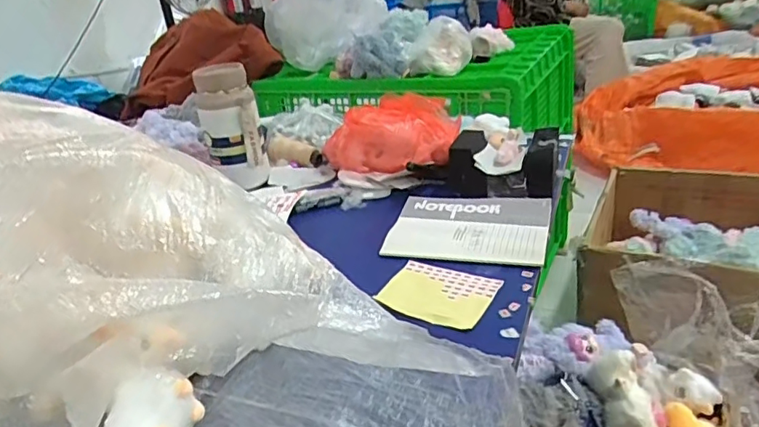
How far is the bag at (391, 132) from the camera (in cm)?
91.7
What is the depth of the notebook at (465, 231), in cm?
73.0
